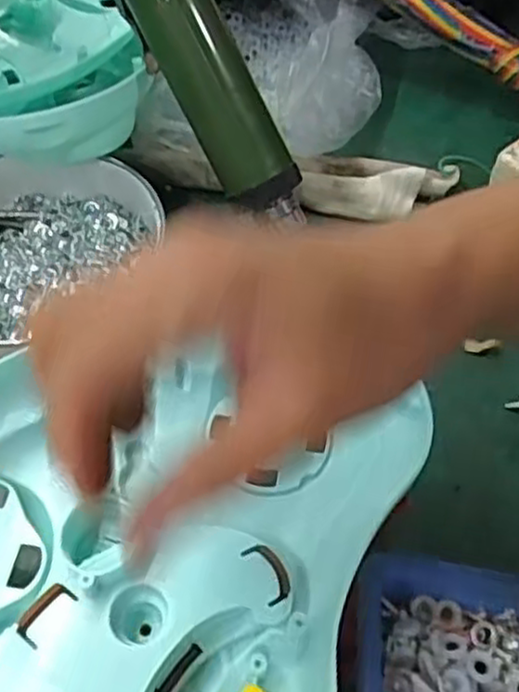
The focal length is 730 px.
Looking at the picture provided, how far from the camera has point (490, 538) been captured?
1.097ft

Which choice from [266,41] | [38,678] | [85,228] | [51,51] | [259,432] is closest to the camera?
[259,432]

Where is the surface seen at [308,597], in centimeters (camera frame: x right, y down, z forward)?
(1.7, 8.9, 27.1)

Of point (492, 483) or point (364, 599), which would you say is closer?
point (364, 599)

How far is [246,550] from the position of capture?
0.939 feet

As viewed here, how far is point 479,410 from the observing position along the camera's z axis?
0.368 meters

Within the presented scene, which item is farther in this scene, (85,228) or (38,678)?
(85,228)

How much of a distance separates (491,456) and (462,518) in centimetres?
3.7

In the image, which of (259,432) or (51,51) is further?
(51,51)

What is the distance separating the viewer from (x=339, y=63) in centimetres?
46.2

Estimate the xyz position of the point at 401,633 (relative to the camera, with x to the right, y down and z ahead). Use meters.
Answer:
(0.049, 0.099, 0.265)

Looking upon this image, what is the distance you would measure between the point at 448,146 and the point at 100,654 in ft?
1.243

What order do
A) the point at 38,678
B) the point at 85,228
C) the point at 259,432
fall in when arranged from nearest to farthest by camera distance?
the point at 259,432 → the point at 38,678 → the point at 85,228

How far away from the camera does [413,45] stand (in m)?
0.515

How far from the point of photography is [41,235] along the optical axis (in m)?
0.375

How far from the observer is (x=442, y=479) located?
348 millimetres

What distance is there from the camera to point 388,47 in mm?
505

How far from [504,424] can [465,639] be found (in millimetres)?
128

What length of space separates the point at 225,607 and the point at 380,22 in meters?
0.406

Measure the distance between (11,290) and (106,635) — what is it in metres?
0.173

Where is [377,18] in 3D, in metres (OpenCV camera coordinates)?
(0.083, -0.231, 0.497)

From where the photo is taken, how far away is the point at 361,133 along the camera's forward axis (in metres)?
0.473

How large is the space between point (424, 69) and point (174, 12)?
242mm
